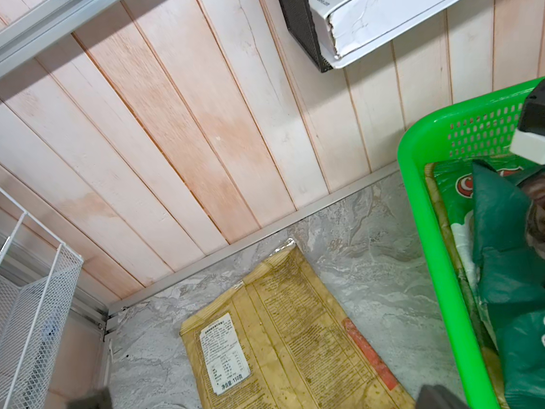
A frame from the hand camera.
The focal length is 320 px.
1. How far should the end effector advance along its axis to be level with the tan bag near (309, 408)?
Approx. 15.8 cm.
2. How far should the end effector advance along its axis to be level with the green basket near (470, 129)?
Approx. 32.3 cm.
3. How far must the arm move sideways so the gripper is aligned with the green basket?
Something like 24.4 cm right.
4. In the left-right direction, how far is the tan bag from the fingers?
Close to 4.7 cm right.
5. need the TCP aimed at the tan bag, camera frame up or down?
Go down.
